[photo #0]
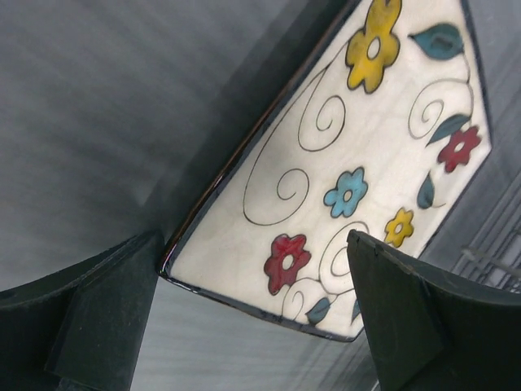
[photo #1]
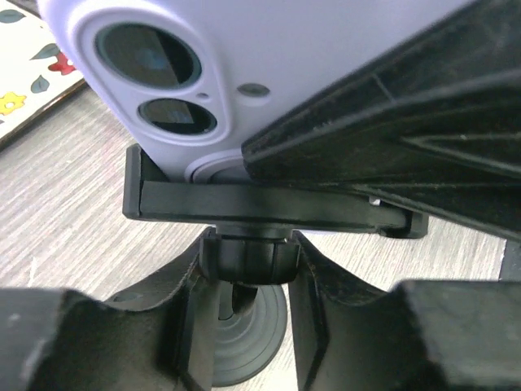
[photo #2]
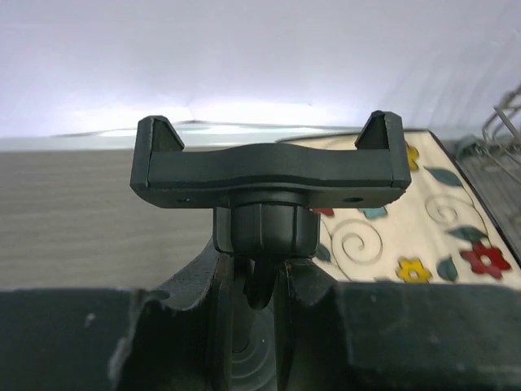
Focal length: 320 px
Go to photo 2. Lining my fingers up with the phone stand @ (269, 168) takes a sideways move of 0.5 centimeters to the right.
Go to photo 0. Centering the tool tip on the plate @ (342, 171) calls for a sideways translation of 5.2 centimeters to the right.
